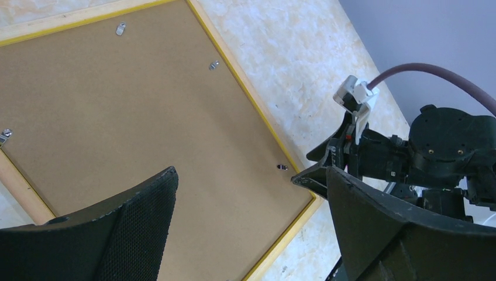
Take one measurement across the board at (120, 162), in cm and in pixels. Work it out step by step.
Real size ~ 30.7 cm
Endpoints: (50, 208), (239, 85)
Size in the image = sqrt((239 - 50)**2 + (208 - 85)**2) = 225 px
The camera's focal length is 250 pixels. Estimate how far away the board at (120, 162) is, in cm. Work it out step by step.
Depth = focal length * real size / size in the image = 250 * 30.7 / 225 = 34.1 cm
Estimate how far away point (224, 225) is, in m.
0.37
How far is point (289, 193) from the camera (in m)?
0.44
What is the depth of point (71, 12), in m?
0.33
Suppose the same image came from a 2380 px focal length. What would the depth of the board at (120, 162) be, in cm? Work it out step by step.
Depth = focal length * real size / size in the image = 2380 * 30.7 / 225 = 324.7 cm
